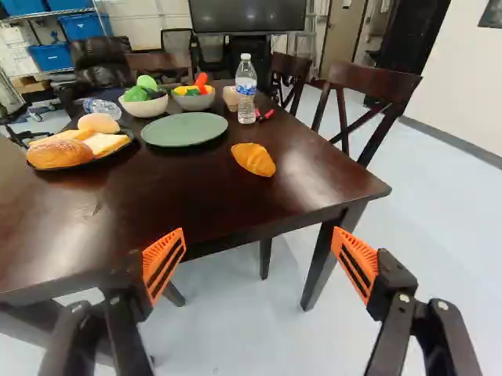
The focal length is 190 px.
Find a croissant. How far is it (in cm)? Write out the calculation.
Location: (253, 157)
Opposite edges: (247, 170), (260, 145)
Size in the image = sqrt((260 - 247)^2 + (170 - 145)^2) = 28 px
Physical size: about 6.3 cm
Depth = focal length * physical size / size in the image = 190 * 6.3 / 28 = 42.8 cm
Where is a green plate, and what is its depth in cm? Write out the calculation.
Location: (190, 128)
Opposite edges: (141, 136), (226, 122)
Size in the image = sqrt((226 - 141)^2 + (136 - 122)^2) = 86 px
Physical size: about 25.2 cm
Depth = focal length * physical size / size in the image = 190 * 25.2 / 86 = 55.7 cm
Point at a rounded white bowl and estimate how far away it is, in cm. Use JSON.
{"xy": [154, 107], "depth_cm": 66.0}
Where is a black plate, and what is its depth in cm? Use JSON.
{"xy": [124, 131], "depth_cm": 57.3}
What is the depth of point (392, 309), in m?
0.10
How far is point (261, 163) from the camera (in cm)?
39.3
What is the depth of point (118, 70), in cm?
230.4
